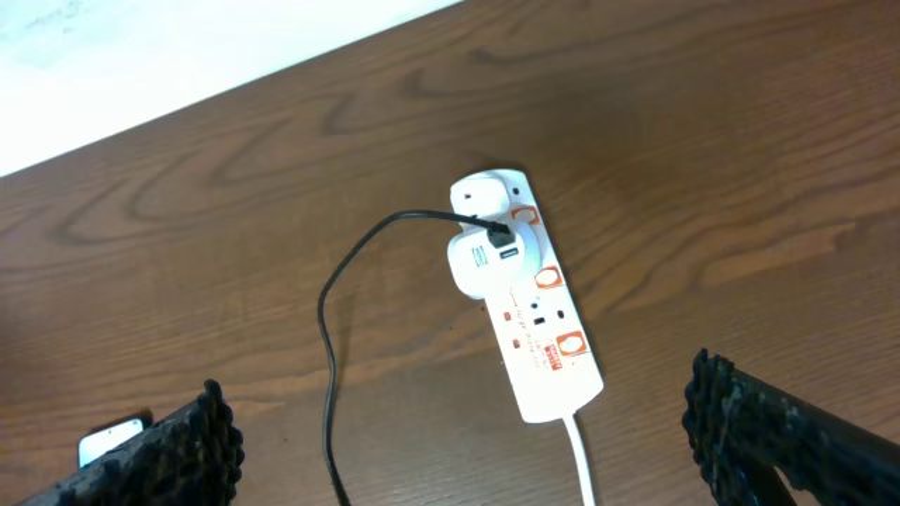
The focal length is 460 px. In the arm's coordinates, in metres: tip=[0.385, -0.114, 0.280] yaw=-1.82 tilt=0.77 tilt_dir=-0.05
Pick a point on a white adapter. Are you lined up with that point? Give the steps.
White adapter: at (504, 264)
Where the gripper would land, going straight down: (514, 407)
Gap right in the picture: about -0.001 m
Gap up in the picture: about 0.100 m
Picture right, in the arm's axes = (cos(yaw), sin(yaw)) = (cos(-1.82), sin(-1.82)) = (-0.247, -0.969)
Picture up, in the arm's axes = (-sin(yaw), cos(yaw)) = (0.969, -0.247)
Move = gap right * picture right + gap up * picture up = -0.001 * (-0.247, -0.969) + 0.100 * (0.969, -0.247) = (0.097, -0.024) m
New position = tip + move = (0.385, -0.114) + (0.097, -0.024) = (0.482, -0.138) m
Length of the move = sqrt(0.097^2 + (-0.024)^2) = 0.100 m
Lined up (within 0.02 m)? 0.100 >= 0.02, so no
